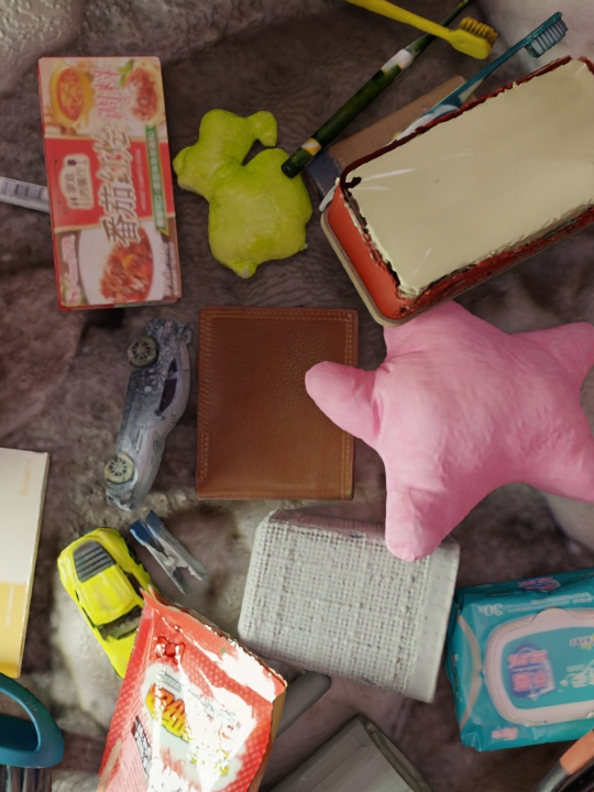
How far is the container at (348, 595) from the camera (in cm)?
59.5
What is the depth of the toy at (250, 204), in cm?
62.8
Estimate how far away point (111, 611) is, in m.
0.610
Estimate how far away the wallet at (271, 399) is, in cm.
62.7
